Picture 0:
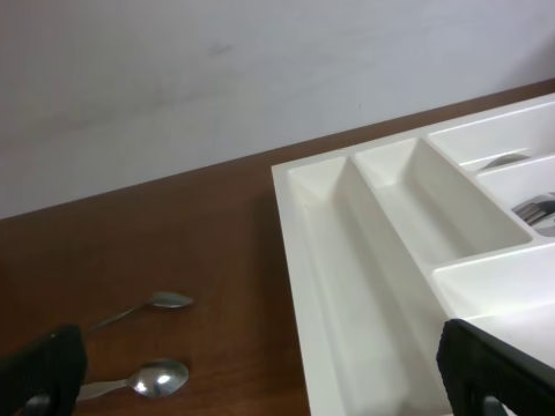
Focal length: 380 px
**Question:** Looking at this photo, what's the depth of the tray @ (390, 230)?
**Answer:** 12.4 inches

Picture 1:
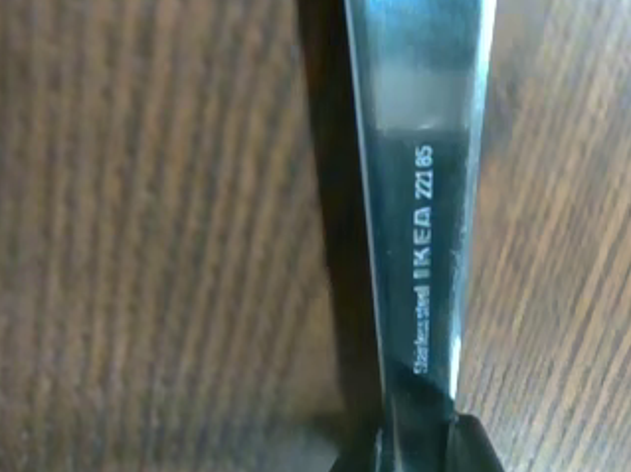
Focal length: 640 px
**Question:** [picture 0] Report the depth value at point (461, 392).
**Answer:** 3.4 inches

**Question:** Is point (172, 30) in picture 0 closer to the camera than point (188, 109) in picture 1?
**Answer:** no

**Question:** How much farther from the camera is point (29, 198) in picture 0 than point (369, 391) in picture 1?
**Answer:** 20.4 inches

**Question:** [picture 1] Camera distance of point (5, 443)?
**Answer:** 3.7 inches

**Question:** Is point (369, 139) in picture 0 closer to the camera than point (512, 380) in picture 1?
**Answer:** no

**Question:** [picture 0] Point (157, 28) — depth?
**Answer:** 20.0 inches

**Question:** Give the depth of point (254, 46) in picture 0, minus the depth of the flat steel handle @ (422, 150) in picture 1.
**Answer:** 17.9 inches

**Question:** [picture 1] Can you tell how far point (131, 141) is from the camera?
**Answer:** 3.1 inches

